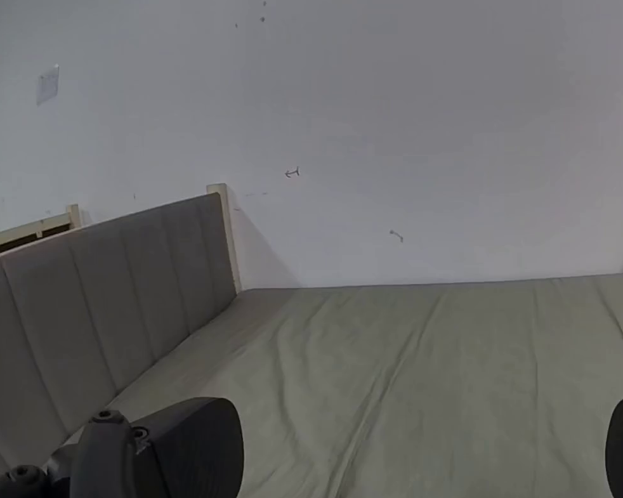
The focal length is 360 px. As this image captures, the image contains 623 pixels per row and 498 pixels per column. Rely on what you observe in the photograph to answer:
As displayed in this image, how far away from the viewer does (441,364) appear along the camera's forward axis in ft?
2.21

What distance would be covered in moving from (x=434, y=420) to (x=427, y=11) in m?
1.11

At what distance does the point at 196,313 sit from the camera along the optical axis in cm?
105.1

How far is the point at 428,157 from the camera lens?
1.04 meters

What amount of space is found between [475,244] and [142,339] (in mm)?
996

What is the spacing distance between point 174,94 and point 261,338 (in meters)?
0.95

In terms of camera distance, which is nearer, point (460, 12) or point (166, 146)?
point (460, 12)

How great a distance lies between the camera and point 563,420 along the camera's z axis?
1.406 ft

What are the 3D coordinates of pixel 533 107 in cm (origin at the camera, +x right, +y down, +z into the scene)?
(65.1, -44.3, 89.4)

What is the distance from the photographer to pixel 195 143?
4.186 ft

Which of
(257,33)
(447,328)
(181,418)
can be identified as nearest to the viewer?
(181,418)

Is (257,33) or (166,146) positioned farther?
(166,146)

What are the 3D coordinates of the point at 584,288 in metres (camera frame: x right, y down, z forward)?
(0.804, 0.128, 0.857)

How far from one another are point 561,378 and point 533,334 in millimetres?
182

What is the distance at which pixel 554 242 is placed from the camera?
3.201ft

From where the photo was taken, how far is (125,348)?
2.551 feet

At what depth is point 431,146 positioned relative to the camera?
103.0cm

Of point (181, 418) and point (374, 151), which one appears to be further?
point (374, 151)

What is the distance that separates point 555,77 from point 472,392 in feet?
3.15

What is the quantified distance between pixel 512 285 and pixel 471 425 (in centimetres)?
63.9

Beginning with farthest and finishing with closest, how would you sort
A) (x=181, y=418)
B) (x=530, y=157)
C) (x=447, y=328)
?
(x=530, y=157) > (x=447, y=328) > (x=181, y=418)

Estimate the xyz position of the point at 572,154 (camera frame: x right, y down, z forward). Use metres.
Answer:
(0.794, -0.304, 0.887)

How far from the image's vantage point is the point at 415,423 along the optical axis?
20.74 inches
